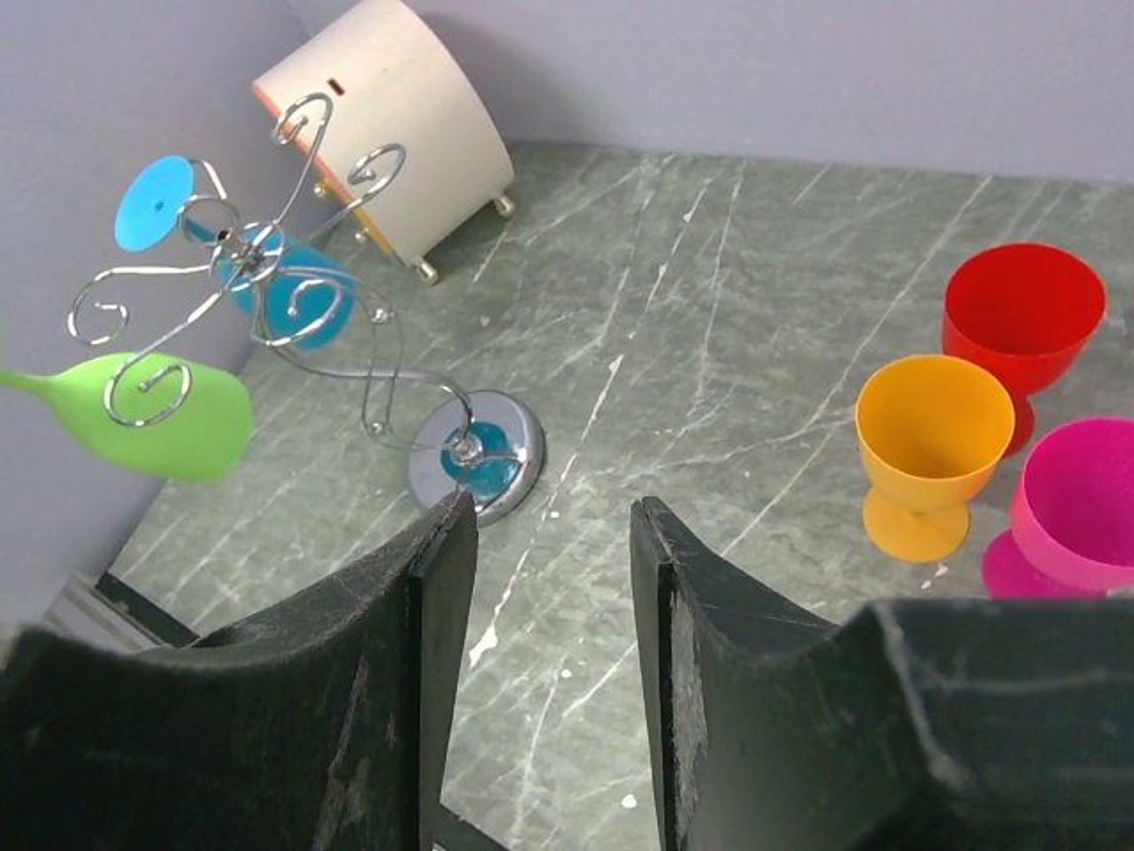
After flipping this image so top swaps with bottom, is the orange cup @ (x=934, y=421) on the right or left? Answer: right
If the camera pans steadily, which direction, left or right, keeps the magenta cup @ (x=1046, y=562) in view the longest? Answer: right
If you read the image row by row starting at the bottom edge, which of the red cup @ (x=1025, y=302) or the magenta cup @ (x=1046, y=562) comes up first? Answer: the magenta cup
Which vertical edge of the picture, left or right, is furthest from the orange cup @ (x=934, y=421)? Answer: left
